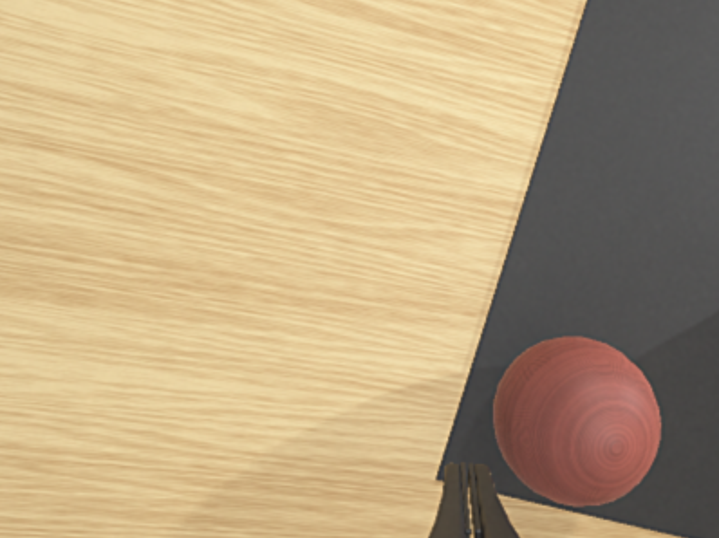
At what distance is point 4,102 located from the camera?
0.193 meters

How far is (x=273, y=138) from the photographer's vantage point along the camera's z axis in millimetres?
198

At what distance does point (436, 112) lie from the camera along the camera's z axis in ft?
0.659

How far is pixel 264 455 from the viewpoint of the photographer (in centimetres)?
20.4

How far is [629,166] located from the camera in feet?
0.672

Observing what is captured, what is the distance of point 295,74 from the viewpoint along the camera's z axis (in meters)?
0.197

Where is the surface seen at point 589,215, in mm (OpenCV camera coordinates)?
(94, -22, 205)

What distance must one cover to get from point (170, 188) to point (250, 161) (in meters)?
0.028

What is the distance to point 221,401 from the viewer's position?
0.202 meters

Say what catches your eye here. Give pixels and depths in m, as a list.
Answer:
- ball (577,421): 0.153 m

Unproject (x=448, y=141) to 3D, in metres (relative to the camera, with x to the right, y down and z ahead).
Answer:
(0.035, -0.050, 0.202)

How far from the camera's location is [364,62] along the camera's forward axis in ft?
0.651
